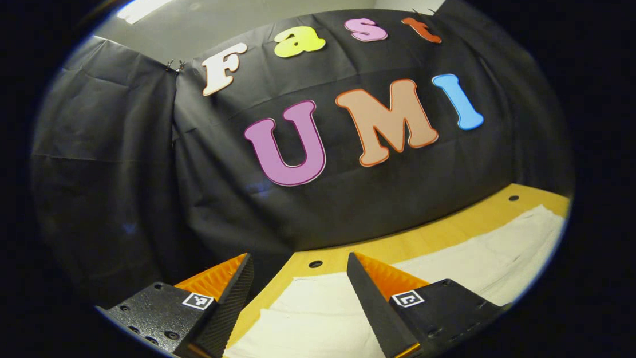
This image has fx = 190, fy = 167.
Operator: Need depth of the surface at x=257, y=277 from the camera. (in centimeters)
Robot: 81.5 cm.
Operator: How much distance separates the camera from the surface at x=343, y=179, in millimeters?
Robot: The depth is 697 mm.
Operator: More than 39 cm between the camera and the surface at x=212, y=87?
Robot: Yes
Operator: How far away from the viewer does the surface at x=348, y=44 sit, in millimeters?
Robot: 586 mm or so.
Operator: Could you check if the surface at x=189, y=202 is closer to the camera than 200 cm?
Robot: Yes
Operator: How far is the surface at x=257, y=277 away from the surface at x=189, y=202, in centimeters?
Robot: I'd say 57.9 cm.
